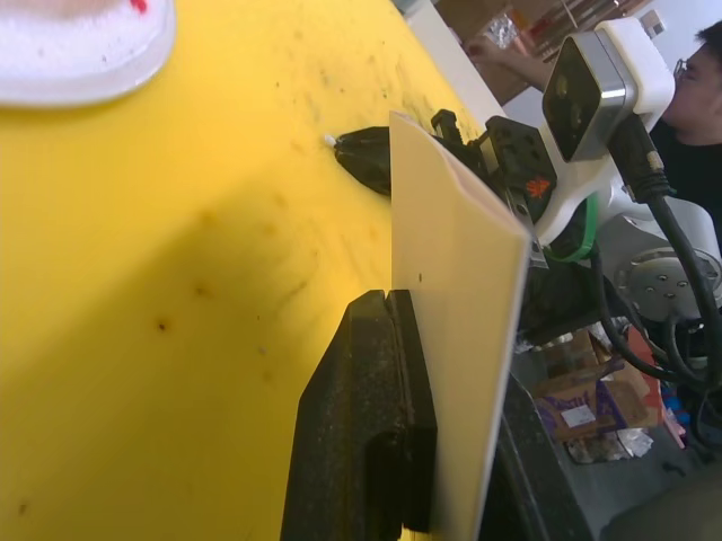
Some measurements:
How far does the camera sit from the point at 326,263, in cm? 16.2cm
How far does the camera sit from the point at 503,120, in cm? 22.2cm
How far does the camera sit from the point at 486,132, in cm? 22.5cm
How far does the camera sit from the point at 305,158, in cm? 18.1cm
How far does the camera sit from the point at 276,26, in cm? 21.1cm
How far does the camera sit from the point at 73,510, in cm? 8.0cm
